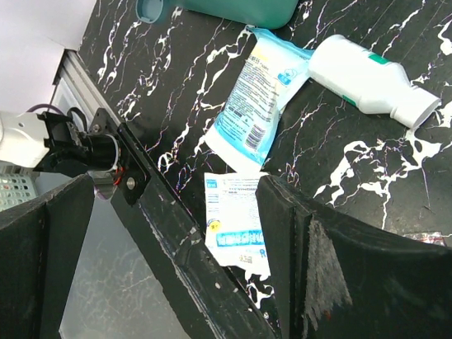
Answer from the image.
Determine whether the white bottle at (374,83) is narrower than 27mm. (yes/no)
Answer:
No
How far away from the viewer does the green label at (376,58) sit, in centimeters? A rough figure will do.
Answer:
Somewhere near 26cm.
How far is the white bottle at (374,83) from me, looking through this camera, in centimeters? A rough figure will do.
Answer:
I'd estimate 25cm.
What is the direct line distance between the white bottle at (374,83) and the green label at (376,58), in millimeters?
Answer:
Roughly 22mm.
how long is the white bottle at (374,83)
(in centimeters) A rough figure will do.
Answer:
Around 10cm long.
